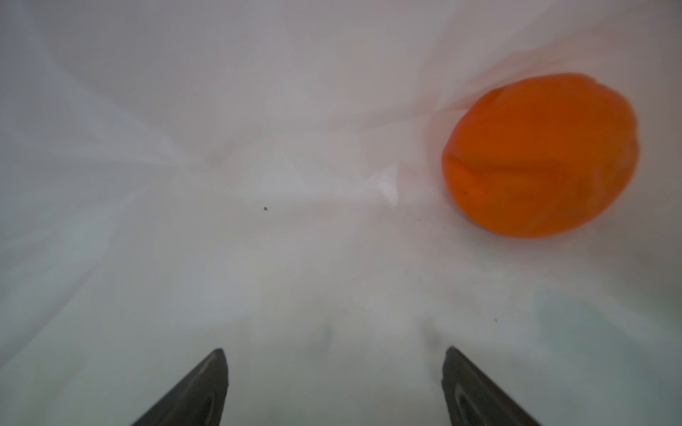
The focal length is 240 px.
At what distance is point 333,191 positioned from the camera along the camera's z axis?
18.7cm

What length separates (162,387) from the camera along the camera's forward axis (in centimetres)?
13.7

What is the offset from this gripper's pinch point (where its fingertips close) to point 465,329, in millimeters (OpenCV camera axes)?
(66, -2, 24)

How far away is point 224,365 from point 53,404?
0.501 ft

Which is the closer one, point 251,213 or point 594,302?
point 594,302

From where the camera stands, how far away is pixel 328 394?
0.379 ft

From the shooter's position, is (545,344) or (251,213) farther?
(251,213)

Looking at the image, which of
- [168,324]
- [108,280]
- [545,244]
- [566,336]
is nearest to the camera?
[566,336]

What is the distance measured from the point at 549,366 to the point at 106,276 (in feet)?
0.982

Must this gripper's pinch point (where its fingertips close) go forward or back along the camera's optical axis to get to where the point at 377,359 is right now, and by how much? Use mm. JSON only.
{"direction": "forward", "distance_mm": 25}

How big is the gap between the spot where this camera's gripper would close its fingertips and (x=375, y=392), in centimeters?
3.5

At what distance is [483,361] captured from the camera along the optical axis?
109 millimetres

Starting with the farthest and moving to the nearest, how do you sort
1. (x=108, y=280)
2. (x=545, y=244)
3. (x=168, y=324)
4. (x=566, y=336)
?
(x=108, y=280) > (x=168, y=324) > (x=545, y=244) > (x=566, y=336)

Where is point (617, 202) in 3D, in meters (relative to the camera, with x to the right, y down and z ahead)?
(0.159, -0.013, 0.134)

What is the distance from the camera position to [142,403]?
0.440 feet

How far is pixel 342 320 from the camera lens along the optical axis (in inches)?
5.26

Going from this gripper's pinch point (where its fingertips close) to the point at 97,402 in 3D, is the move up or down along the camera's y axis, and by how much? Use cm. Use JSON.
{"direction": "down", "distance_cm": 4.7}

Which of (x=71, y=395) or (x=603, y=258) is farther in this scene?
(x=71, y=395)

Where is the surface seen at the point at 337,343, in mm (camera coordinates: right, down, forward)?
(2, 59, 128)

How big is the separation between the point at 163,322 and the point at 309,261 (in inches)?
4.14

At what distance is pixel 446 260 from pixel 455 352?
2.38 inches

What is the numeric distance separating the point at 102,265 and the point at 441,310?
0.895 feet

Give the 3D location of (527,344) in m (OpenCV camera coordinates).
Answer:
(0.089, 0.051, 0.109)

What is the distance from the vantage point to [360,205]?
0.569 feet

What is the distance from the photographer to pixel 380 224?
0.162m

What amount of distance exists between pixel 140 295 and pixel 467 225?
9.23 inches

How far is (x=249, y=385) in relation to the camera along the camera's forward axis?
0.126m
